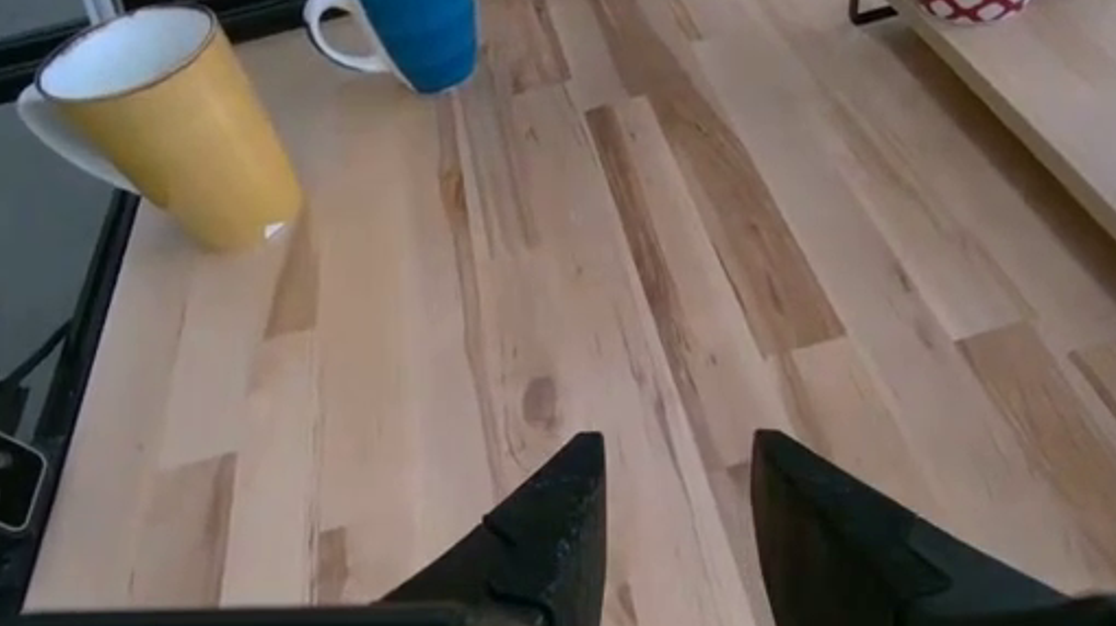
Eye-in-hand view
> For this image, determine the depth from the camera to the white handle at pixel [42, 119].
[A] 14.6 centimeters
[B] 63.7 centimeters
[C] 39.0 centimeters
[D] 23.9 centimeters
C
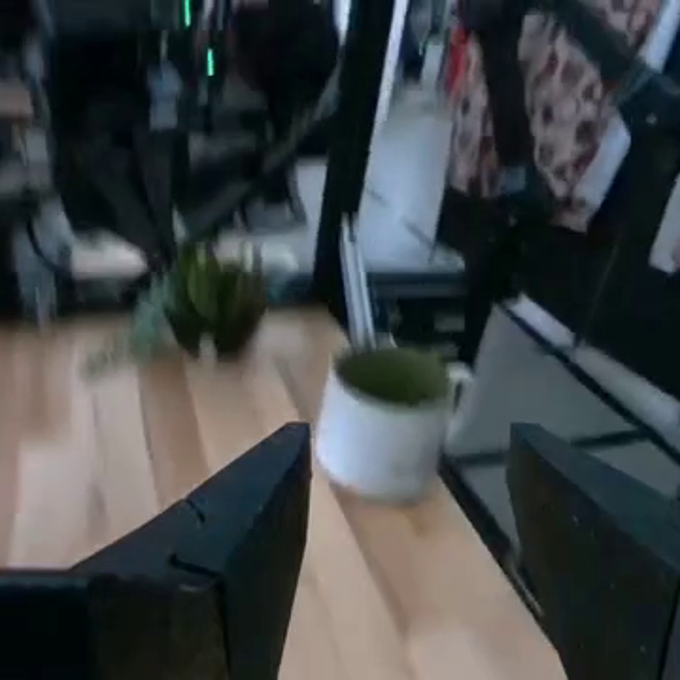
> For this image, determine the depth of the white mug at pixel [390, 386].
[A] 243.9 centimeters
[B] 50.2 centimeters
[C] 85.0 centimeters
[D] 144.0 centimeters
B
